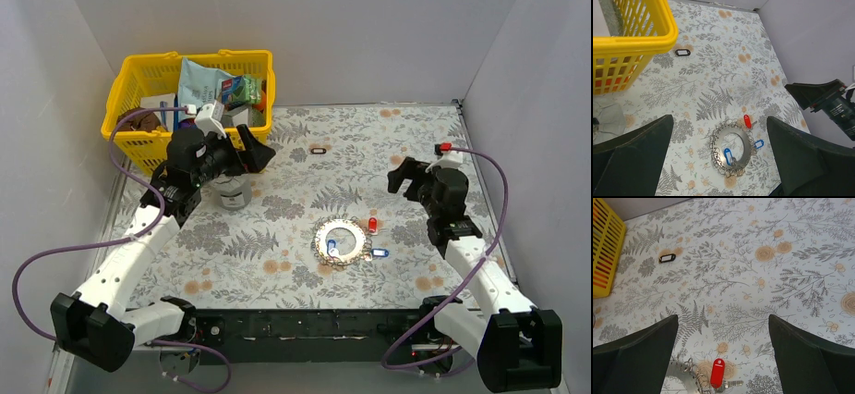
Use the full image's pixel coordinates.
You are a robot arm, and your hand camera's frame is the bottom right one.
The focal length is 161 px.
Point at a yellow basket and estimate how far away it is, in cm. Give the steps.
Location: (605, 251)
Endpoints: (609, 207), (609, 293)
Size in the image = 293 - 207 = 86 px
Real size: about 25.2 cm
Distance from the camera = focal length * real size / size in the image = 161 * 25.2 / 86 = 47.2 cm
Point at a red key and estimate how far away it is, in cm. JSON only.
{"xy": [717, 372], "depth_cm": 28.1}
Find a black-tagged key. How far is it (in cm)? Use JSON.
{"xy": [667, 258], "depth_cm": 41.7}
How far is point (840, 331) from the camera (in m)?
0.250
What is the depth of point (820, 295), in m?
0.277
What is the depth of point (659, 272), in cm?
41.4
